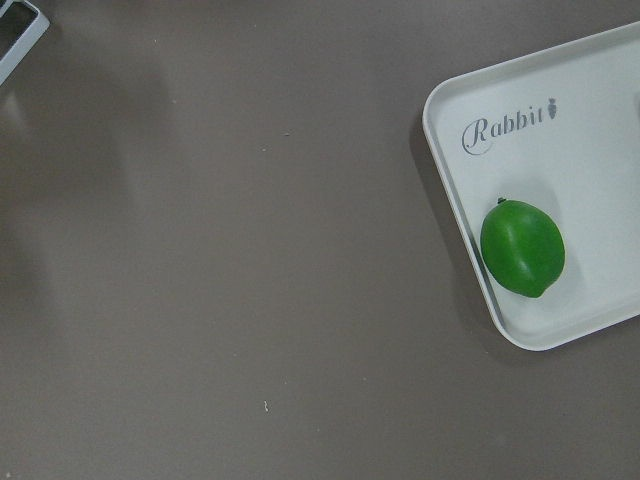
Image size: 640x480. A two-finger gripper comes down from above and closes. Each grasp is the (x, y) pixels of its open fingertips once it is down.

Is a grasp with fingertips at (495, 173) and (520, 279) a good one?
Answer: No

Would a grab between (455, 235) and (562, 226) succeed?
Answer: Yes

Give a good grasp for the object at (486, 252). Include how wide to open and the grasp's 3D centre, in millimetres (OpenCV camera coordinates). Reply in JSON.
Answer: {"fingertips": [[488, 299], [545, 207]], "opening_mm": 84, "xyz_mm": [148, 8, 351]}

